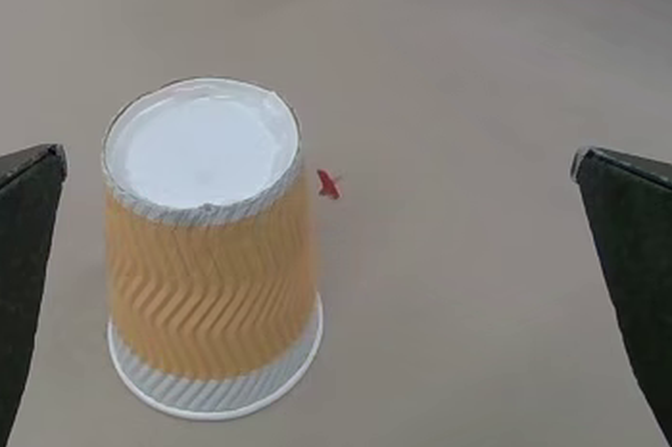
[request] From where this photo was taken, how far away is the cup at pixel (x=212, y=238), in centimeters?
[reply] 18.2 centimeters.
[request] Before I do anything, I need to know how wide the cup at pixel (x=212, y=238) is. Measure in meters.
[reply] 0.055 meters
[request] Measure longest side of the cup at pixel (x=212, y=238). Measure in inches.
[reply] About 3.9 inches.
